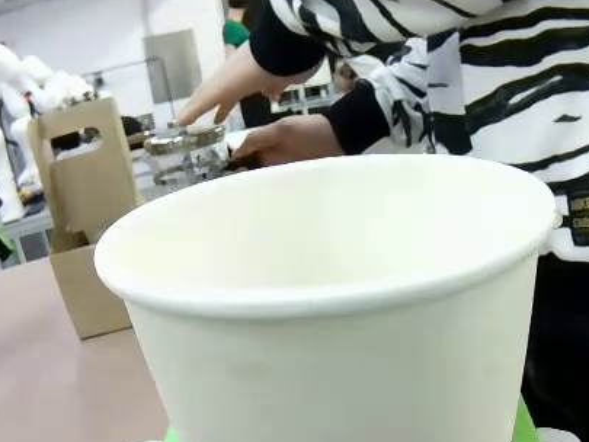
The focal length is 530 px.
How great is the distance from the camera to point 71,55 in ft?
18.803

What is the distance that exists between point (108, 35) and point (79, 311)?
241.80 inches

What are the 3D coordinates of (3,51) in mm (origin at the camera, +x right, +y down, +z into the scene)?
(-1193, -705, 1873)

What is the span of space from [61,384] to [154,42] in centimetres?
617.7

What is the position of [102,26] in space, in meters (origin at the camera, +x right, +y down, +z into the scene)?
(-2.297, -2.331, 5.775)

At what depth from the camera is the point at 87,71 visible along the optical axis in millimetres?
5815

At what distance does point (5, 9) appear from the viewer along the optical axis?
5.350 meters

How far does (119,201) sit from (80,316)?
13.7 cm

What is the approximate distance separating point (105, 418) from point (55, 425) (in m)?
0.043

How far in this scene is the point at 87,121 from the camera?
53.9 centimetres

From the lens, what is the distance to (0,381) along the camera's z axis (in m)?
0.439

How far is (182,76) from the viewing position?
6145 millimetres

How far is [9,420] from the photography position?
1.224 feet

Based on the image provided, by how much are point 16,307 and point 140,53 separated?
5938 mm

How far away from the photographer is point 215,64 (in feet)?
20.580

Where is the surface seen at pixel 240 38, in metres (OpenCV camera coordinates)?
(-0.449, -1.502, 4.179)

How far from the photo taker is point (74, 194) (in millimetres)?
544
